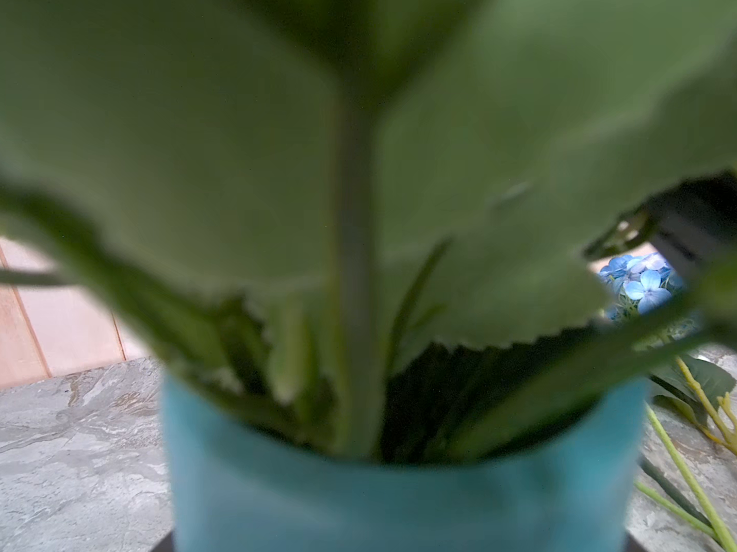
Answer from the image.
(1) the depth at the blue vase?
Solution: Maybe 2.0 in.
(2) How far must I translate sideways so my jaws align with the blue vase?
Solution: 0.6 in left or so.
